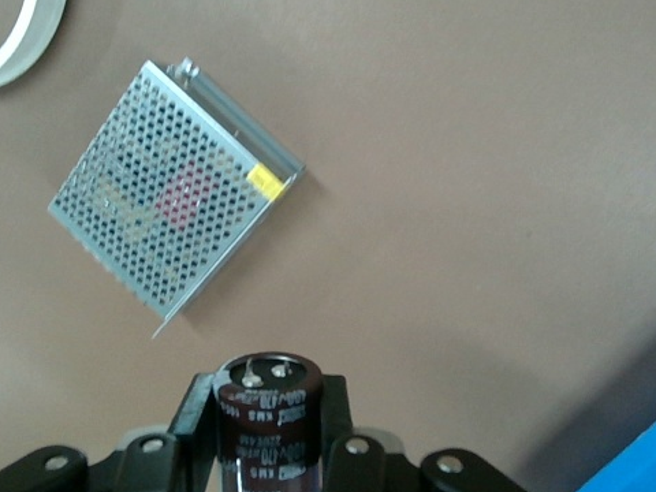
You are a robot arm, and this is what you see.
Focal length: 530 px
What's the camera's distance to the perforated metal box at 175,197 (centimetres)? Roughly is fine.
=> About 28 cm
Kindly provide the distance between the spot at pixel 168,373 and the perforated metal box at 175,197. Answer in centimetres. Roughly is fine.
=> About 14 cm
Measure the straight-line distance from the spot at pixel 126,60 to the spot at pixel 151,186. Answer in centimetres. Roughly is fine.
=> About 9 cm
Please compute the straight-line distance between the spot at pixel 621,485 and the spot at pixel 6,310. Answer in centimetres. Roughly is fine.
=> About 40 cm
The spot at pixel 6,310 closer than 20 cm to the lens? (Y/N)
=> N
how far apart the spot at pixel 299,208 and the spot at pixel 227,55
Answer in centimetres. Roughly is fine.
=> About 10 cm
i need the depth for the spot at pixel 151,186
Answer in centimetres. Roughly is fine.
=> About 29 cm
